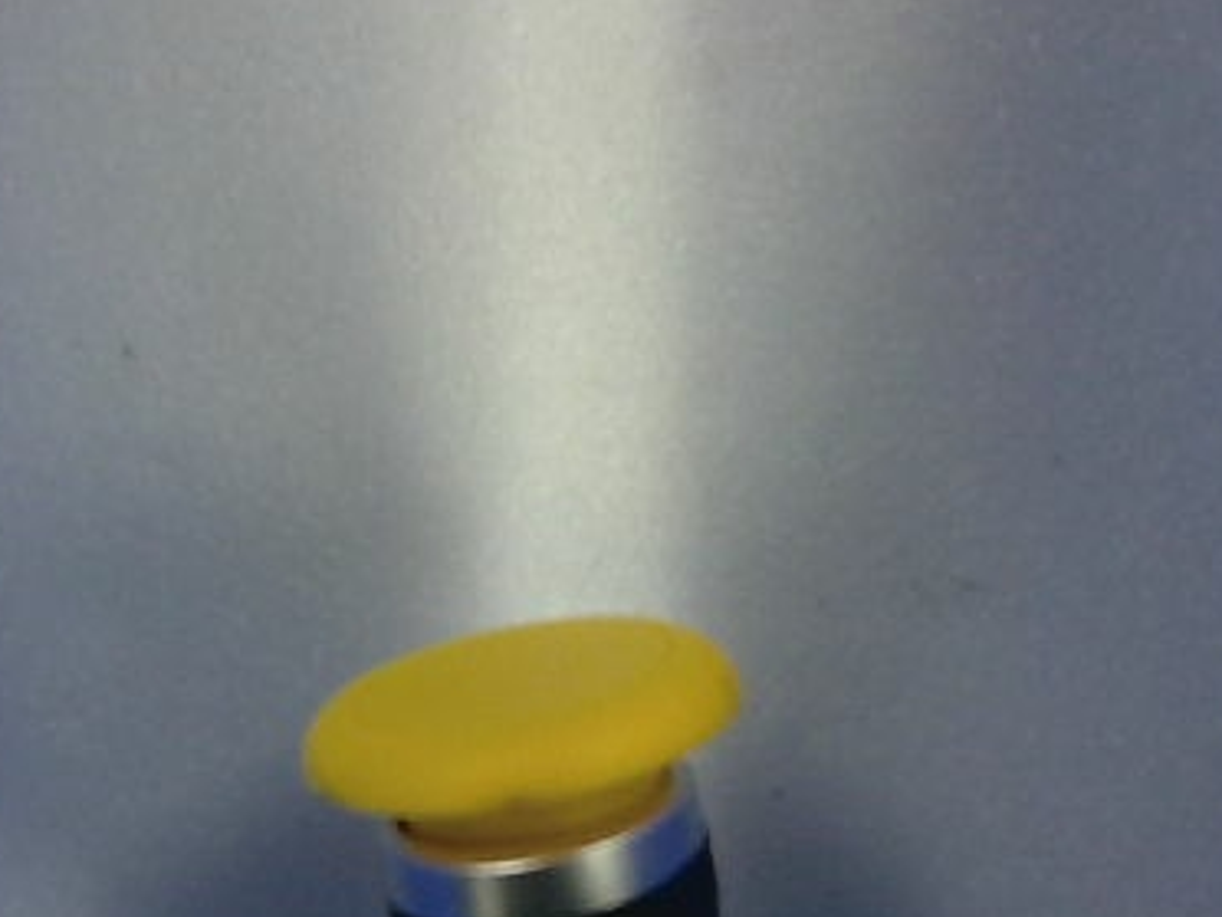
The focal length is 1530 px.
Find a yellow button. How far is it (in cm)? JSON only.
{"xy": [517, 737], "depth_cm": 14.0}
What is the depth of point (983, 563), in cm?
17.3
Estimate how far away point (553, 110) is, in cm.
16.5
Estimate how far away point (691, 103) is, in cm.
16.5
